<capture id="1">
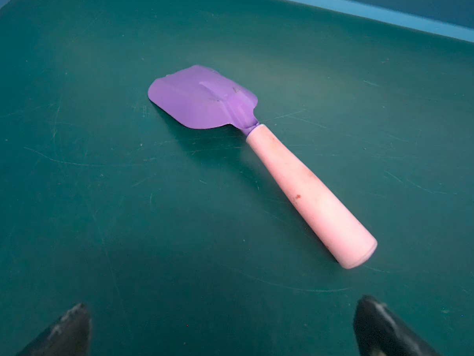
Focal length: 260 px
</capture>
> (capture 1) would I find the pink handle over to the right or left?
right
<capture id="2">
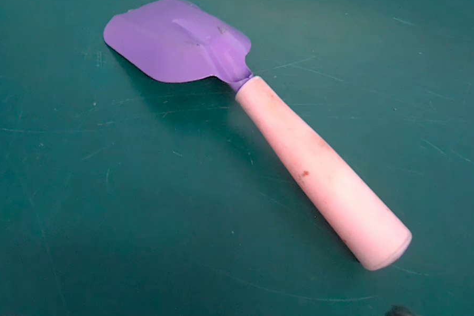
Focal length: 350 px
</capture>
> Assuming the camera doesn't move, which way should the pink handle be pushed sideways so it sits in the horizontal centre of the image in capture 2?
left
